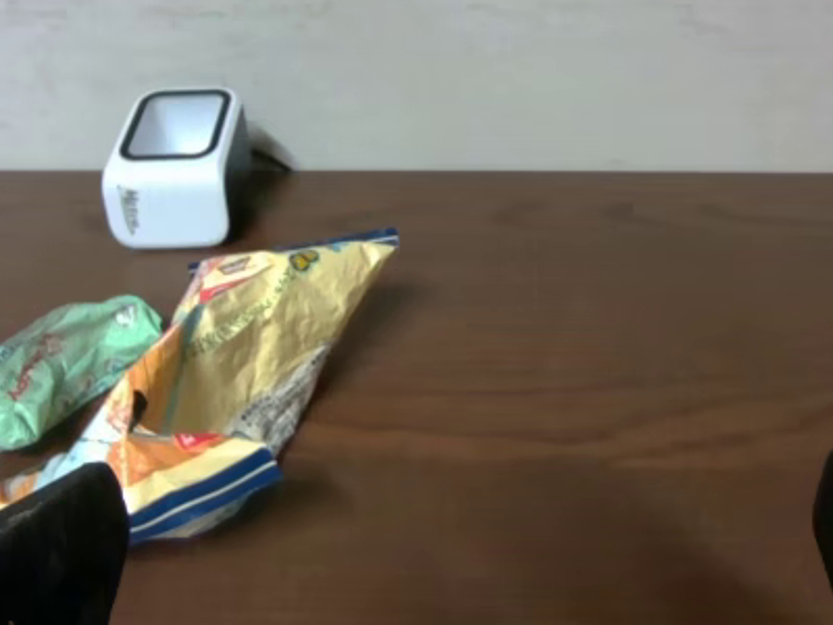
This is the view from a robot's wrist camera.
Which direction, left or right, do you sweep the teal packet @ (61, 361) to get it farther from the gripper, as the camera sees it?
A: left B: right

A

Moving sideways at a steady speed, the snack bag @ (223, 371) would exit the picture quickest by heading which way, right or left?
A: left B: right

A

Which way should the gripper move sideways to bump into the teal packet @ (61, 361), right or left, from the camera's view?
A: left B: right

A

